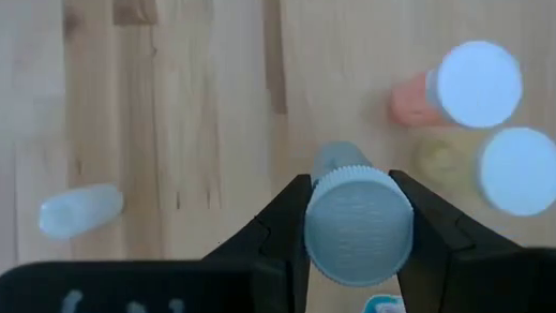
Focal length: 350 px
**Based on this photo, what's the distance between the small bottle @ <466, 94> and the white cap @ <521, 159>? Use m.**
About 0.026 m

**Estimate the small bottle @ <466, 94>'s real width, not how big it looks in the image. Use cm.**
About 2.3 cm

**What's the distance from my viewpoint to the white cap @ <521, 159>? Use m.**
About 0.106 m

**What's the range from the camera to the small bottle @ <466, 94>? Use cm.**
About 10.4 cm

